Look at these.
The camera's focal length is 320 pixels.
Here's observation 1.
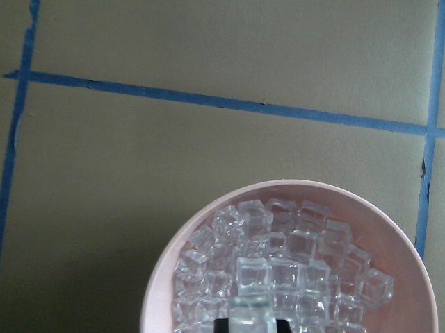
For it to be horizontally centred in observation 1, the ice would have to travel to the left.
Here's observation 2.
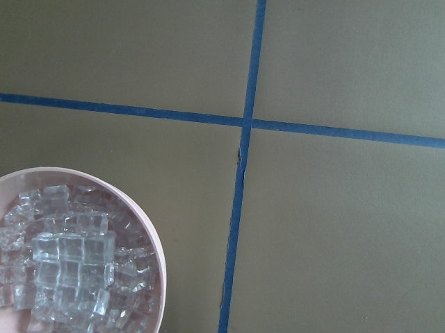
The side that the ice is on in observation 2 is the left.
